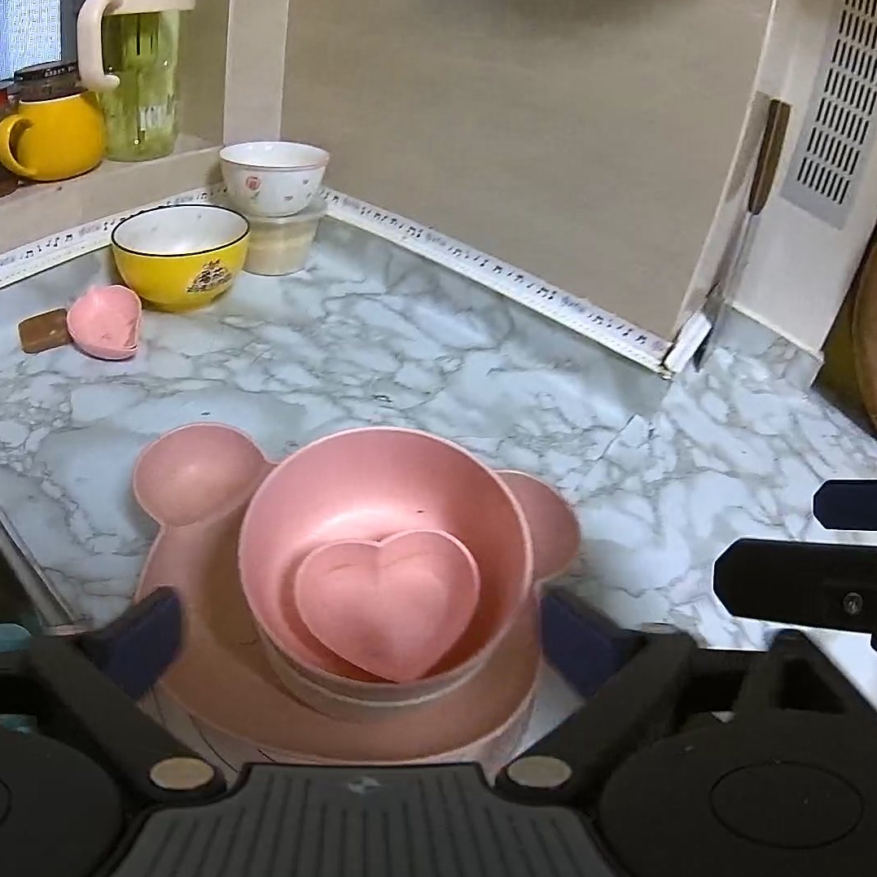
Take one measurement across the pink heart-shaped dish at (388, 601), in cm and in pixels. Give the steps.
Physical size ≈ 7.8 cm
Edge pixels: (299, 621), (480, 595)
Apparent size = √((480 − 299)² + (621 − 595)²) = 183 px
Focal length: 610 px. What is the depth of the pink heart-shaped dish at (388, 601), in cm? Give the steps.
Distance from the camera = focal length × physical size / apparent size = 610 × 7.8 / 183 = 26.0 cm
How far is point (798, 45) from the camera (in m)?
0.41
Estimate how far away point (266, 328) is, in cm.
55.4
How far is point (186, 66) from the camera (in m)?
0.58
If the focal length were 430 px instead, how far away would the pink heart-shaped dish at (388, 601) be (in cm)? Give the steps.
Distance from the camera = focal length × physical size / apparent size = 430 × 7.8 / 183 = 18.3 cm
